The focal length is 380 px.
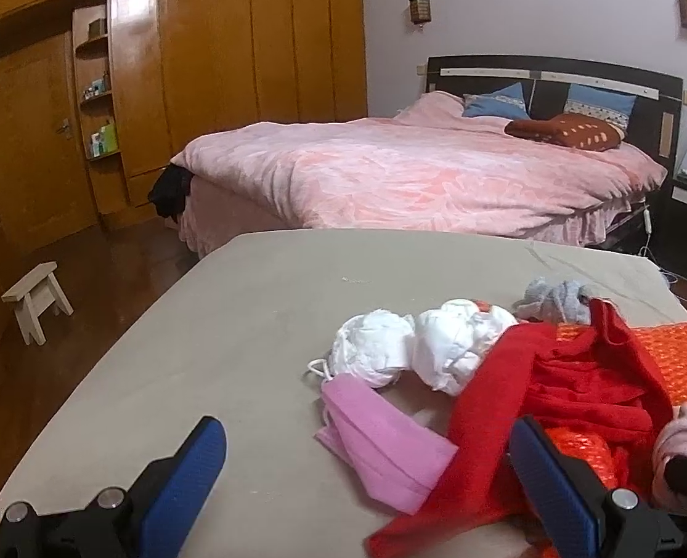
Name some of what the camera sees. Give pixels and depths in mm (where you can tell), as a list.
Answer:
- pink bed [416, 176]: 703 mm
- pink face mask [385, 447]: 163 mm
- wooden wardrobe [219, 59]: 2587 mm
- grey sock ball [557, 296]: 259 mm
- small stool [37, 299]

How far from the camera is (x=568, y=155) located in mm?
1138

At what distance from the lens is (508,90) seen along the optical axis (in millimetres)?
2147

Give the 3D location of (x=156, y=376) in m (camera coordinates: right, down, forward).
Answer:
(-0.149, 0.072, 0.265)

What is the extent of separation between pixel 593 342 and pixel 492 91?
8.804 ft

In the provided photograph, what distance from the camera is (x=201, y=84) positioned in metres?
2.595

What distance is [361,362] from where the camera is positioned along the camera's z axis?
0.219m

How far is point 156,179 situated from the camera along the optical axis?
267.0 centimetres

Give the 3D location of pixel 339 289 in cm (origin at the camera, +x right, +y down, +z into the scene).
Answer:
(-0.4, 1.0, 36.1)

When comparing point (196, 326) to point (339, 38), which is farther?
point (339, 38)

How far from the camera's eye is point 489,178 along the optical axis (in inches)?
29.74

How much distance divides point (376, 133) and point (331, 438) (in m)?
1.446

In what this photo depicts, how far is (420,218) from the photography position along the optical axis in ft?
1.998

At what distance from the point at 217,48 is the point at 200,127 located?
686 millimetres

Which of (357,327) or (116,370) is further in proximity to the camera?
(116,370)

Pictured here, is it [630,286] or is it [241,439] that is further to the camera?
[630,286]

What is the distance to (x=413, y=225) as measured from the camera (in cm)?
59.2

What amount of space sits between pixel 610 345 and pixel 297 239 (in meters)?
0.387
